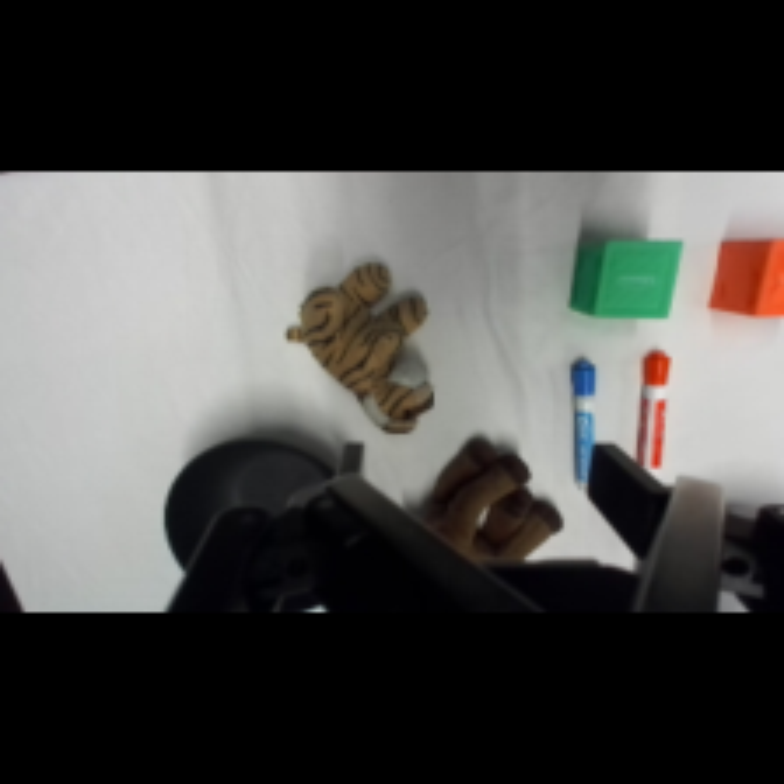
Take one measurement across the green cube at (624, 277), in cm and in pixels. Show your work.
Physical size: about 5.6 cm
Opposite edges: (622, 315), (628, 238)
Size in pixels = sqrt((628 - 622)^2 + (315 - 238)^2) = 77 px
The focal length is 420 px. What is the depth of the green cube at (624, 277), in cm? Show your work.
Distance = focal length * physical size / size in pixels = 420 * 5.6 / 77 = 30.5 cm
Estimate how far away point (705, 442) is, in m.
0.405
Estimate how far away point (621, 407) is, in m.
0.398
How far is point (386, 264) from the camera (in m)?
0.371
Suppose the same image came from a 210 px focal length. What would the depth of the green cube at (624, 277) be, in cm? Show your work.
Distance = focal length * physical size / size in pixels = 210 * 5.6 / 77 = 15.3 cm
